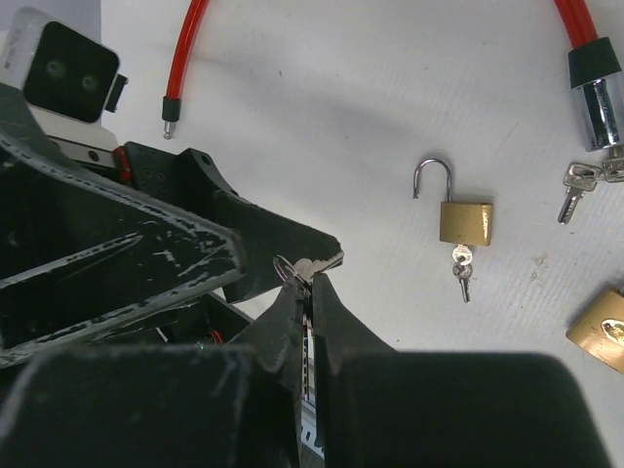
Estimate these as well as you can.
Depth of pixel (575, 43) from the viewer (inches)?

8.7

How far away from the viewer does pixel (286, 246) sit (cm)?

20.6

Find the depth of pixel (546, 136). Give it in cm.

25.0

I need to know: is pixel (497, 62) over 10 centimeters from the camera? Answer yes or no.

Yes.

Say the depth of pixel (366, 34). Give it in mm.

298

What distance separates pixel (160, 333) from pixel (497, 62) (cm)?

41.3

